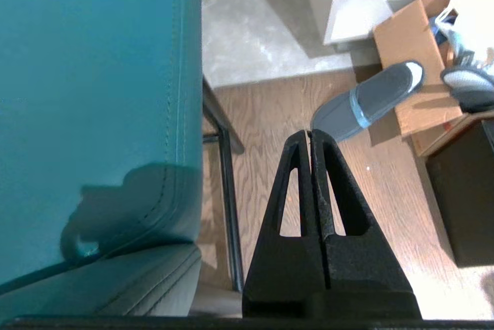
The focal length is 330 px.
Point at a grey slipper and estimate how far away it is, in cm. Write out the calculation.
Location: (358, 107)
Endpoints: (359, 84), (379, 118)
Apparent size = √((379 − 359)² + (118 − 84)²) = 39 px
Real size ≈ 9.2 cm
Distance from the camera = focal length × real size ÷ apparent size = 330 × 9.2 ÷ 39 = 77.8 cm
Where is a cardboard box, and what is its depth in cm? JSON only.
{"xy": [431, 118], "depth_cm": 65.3}
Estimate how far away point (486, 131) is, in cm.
59.1
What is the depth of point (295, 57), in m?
0.920
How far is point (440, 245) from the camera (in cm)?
72.0
